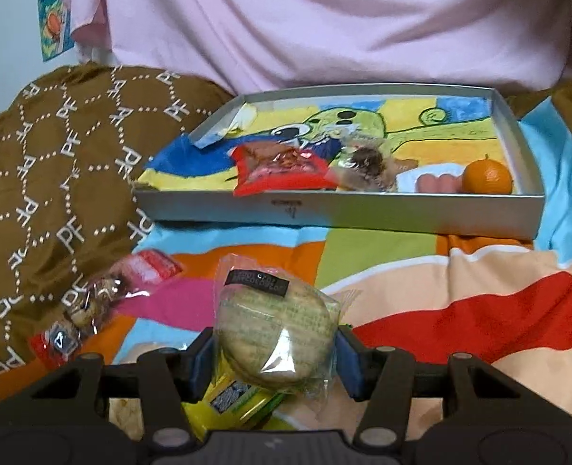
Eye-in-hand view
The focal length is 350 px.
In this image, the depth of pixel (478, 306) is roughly 18.3 cm.
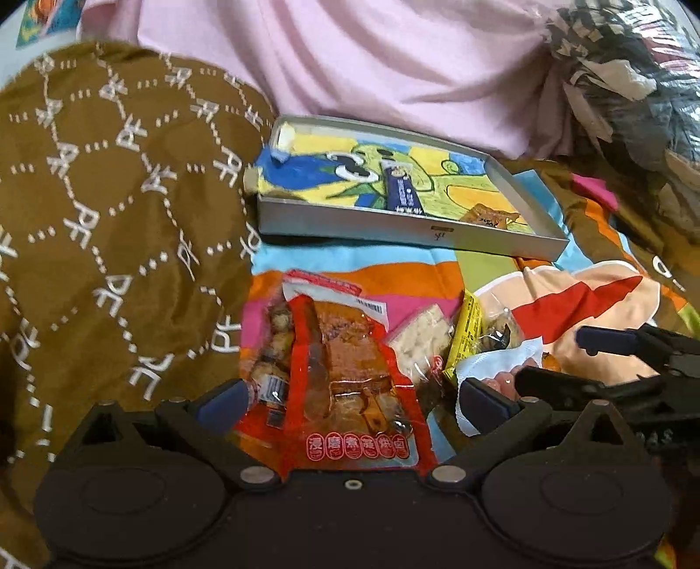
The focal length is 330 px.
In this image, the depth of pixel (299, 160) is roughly 38.2 cm.
